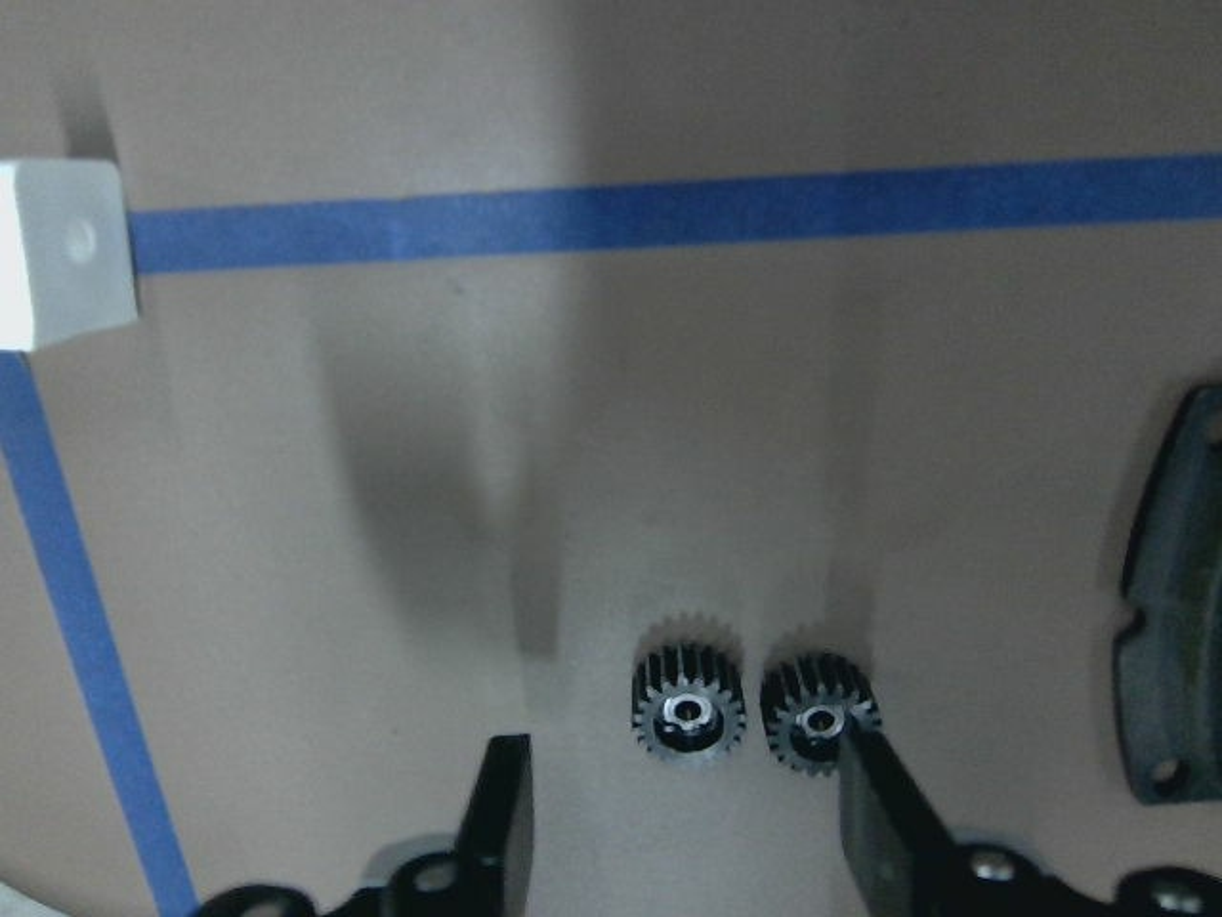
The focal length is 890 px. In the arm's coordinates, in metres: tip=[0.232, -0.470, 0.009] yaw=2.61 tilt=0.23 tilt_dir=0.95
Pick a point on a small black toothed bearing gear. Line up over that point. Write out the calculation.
Small black toothed bearing gear: pixel (690, 711)
Going straight down, the gripper lands at: (682, 742)
Offset right in the picture ≈ 0.002 m
Offset up in the picture ≈ 0.005 m
Picture right, in the arm's axes = (cos(yaw), sin(yaw)) = (cos(2.61), sin(2.61)) = (-0.862, 0.507)
Picture up, in the arm's axes = (-sin(yaw), cos(yaw)) = (-0.507, -0.862)
Move = offset right * picture right + offset up * picture up = 0.002 * (-0.862, 0.507) + 0.005 * (-0.507, -0.862) = (-0.004, -0.003) m
Target = tip + move = (0.232, -0.470) + (-0.004, -0.003) = (0.228, -0.473) m
Distance to move = sqrt((-0.004)^2 + (-0.003)^2) = 0.005 m
Lined up before the move (within 0.02 m)? 0.005 < 0.02, so yes
